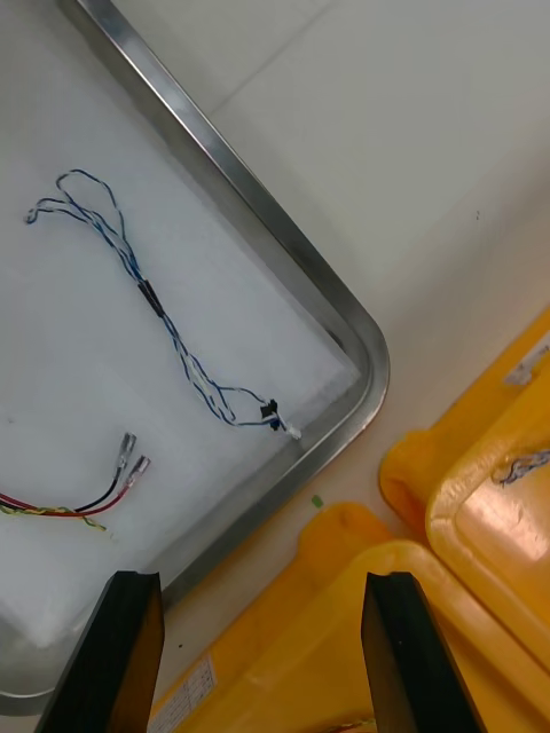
<question>whats closer to the camera the spot at <258, 183> or the spot at <515, 278></question>
<answer>the spot at <258, 183></answer>
<question>So how far away from us is the spot at <69, 574> in this picture? (in mm)</question>
<answer>approx. 231 millimetres</answer>
<question>Give me the range from the camera to the spot at <293, 364>. (in mm)</question>
<answer>approx. 243 millimetres</answer>
<question>please estimate depth for the spot at <30, 25>
(in mm)</question>
<answer>approx. 210 millimetres</answer>
<question>Is the separation between the spot at <288, 111> and the camera under 480 millimetres? Return a boolean.</question>
<answer>true</answer>
